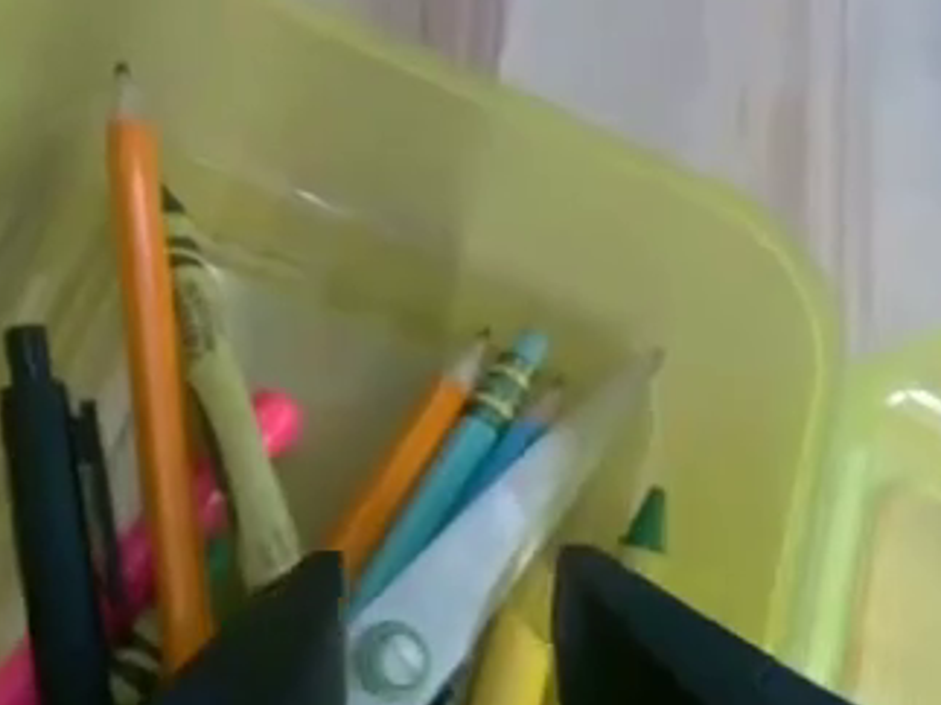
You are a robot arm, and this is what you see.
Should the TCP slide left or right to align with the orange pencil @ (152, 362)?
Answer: Left.
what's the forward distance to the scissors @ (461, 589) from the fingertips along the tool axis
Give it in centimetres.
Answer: 2.9 cm.
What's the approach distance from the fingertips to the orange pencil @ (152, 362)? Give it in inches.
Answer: 1.2 in.
